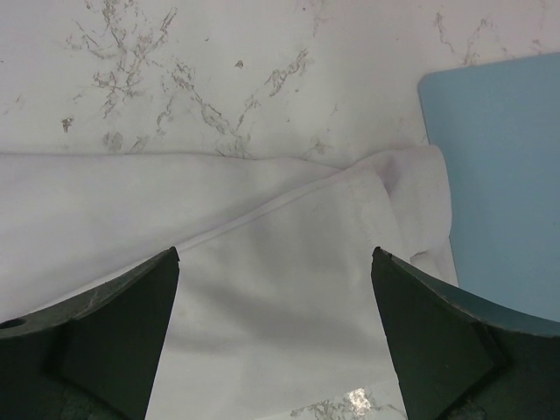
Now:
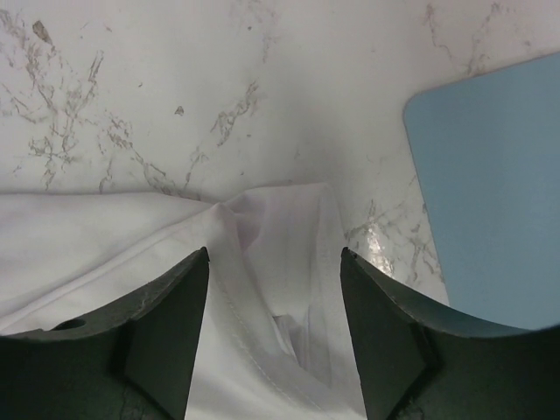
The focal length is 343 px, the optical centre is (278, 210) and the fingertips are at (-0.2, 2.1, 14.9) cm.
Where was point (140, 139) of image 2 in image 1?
[201, 83]
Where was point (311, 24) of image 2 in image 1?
[352, 13]
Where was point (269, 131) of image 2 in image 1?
[313, 89]
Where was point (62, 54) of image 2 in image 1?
[138, 5]
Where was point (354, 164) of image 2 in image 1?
[379, 122]
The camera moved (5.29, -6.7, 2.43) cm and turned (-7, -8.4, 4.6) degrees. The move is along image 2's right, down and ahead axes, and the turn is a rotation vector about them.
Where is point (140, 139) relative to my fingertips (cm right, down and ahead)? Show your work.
In image 1: (201, 83)
Lens distortion: small
Without the rotation = (201, 83) rotated by (7, 8.4, -4.6) degrees = (238, 42)
Parallax in x = 238 - 140 = 98 px
Pixels from centre = 238 - 278 = -40 px
Depth = (focal length * move right - pixels from centre * move ahead) / parallax = (343 * 5.29 - (-40) * 2.43) / 98 = (1814.47 - (-97.2)) / 98 = 1911.67 / 98 = 19.5 cm
Right of the camera = (x - centre x) * depth / focal length = (140 - 278) * 19.5 / 343 = -7.8 cm
Down from the camera = (y - centre y) * depth / focal length = (139 - 210) * 19.5 / 343 = -4.0 cm
Offset = (right, down, depth) - fingertips = (-7.8, -4.0, 19.5) - (-0.2, 2.1, 14.9) = (-7.6, -6.1, 4.6) cm
Would the fingertips close on that exact spot? no
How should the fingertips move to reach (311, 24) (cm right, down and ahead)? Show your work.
In image 1: (352, 13)
Lens distortion: small
Without the rotation = (352, 13) rotated by (7, 8.4, -4.6) degrees = (395, -66)
Parallax in y = -66 - 24 = -90 px
Pixels from centre = -66 - 210 = -276 px
Depth = (focal length * move down - pixels from centre * move ahead) / parallax = (343 * (-6.7) - (-276) * 2.43) / (-90) = (-2298.1 - (-670.68)) / (-90) = -1627.42 / (-90) = 18.1 cm
Right of the camera = (x - centre x) * depth / focal length = (311 - 278) * 18.1 / 343 = 1.7 cm
Down from the camera = (y - centre y) * depth / focal length = (24 - 210) * 18.1 / 343 = -9.8 cm
Offset = (right, down, depth) - fingertips = (1.7, -9.8, 18.1) - (-0.2, 2.1, 14.9) = (1.9, -11.9, 3.2) cm
Would the fingertips close on that exact spot? no
